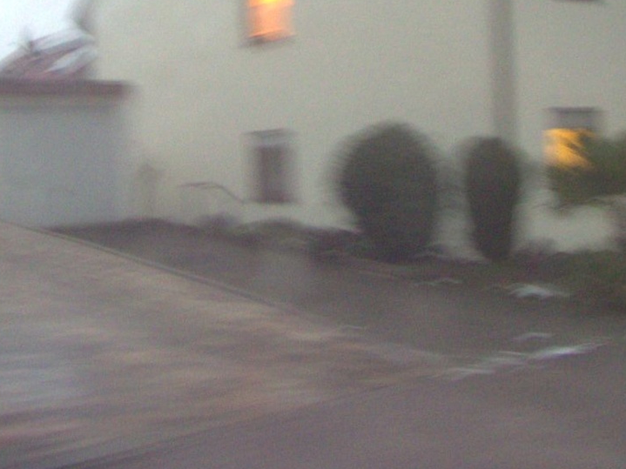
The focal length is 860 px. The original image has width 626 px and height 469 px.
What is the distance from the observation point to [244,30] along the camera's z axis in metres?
16.4

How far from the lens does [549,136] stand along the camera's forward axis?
42.2 feet

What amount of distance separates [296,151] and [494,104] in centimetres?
422

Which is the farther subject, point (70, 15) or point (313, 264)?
point (70, 15)

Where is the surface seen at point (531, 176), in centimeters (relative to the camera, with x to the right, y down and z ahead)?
(247, -66, 1055)

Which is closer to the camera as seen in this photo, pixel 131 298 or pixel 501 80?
pixel 131 298

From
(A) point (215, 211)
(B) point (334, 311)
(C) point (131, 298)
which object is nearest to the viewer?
(C) point (131, 298)

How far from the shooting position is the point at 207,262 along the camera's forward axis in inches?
442

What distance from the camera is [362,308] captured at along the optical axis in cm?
866

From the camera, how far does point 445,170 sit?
11063mm

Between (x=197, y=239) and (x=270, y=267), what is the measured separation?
266cm

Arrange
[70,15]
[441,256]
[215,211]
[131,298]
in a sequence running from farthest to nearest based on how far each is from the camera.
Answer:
1. [70,15]
2. [215,211]
3. [441,256]
4. [131,298]

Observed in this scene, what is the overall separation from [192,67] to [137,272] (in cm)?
939

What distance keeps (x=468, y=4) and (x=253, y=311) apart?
6.50 m

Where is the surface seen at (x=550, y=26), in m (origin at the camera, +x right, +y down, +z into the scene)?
(3.31, -2.87, 12.87)

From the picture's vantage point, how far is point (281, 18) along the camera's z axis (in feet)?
51.5

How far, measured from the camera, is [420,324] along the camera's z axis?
814 centimetres

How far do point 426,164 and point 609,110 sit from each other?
4.47 meters

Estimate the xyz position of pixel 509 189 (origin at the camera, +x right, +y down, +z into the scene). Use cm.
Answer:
(219, -51, 1033)

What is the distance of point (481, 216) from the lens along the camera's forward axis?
34.3 ft

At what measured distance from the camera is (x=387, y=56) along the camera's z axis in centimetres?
1358

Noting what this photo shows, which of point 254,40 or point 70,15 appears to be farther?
point 70,15

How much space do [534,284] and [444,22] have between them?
4430mm
